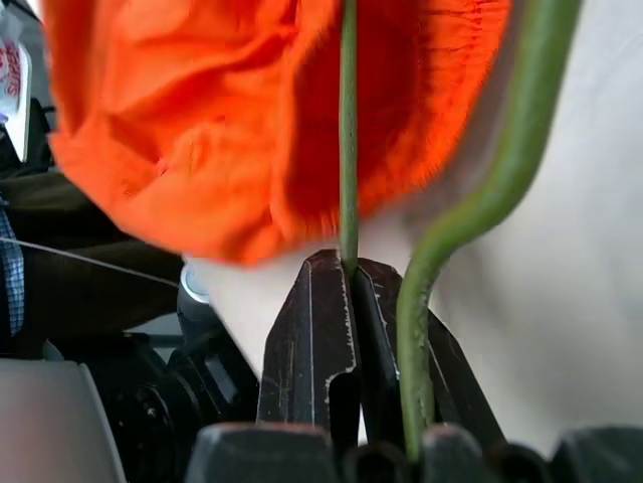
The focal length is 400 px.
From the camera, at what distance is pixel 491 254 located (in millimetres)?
107

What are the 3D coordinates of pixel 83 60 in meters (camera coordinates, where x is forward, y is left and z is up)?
(0.231, 0.137, 0.105)

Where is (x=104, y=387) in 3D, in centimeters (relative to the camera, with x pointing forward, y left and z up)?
(29.2, 15.7, -10.9)

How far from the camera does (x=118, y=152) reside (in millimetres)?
213

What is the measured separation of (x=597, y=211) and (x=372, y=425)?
7.3 centimetres

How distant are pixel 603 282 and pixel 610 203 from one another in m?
0.018

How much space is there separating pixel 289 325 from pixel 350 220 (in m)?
0.032

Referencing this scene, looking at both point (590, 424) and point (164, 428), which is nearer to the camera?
point (590, 424)

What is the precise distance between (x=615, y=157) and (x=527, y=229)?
0.079ft

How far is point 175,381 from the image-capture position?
32.7cm

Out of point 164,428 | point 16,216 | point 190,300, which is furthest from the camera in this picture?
point 16,216

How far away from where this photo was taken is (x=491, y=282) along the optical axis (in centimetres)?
10.8

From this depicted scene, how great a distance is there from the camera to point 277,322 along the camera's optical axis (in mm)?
68

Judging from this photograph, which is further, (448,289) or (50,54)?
(50,54)

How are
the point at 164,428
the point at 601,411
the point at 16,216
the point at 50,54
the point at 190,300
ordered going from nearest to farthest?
the point at 601,411, the point at 50,54, the point at 164,428, the point at 190,300, the point at 16,216

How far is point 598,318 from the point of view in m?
0.093

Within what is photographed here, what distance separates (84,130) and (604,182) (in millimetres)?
263

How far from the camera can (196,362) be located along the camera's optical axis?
34.4cm

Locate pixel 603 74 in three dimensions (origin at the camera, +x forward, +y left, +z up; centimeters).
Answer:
(9.1, -6.6, 3.8)

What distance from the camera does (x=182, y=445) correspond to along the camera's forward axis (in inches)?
11.95

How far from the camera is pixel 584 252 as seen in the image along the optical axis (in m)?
0.094

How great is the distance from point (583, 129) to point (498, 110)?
0.019 metres

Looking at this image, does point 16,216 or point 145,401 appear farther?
point 16,216
